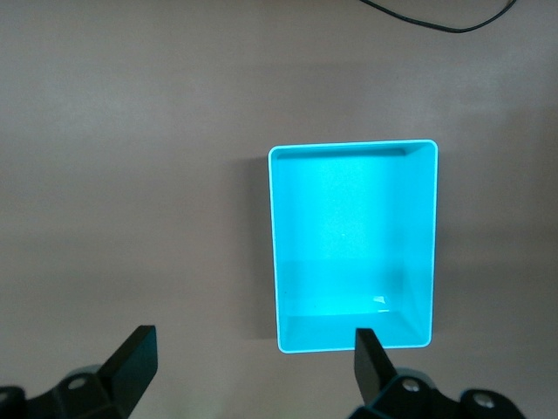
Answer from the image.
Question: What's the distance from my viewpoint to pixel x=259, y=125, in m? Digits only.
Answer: 0.566

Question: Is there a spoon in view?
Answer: No, there is no spoon in view.

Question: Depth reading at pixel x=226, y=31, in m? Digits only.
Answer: 0.539

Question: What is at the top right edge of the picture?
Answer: It is a thin, dark, curved cable.

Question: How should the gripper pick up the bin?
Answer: Grip it by one of its rim walls and lift it gently, keeping it level.

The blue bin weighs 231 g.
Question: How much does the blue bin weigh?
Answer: 231 g

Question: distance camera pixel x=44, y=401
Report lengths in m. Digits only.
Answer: 0.103

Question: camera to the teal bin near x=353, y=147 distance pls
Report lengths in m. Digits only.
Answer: 0.494

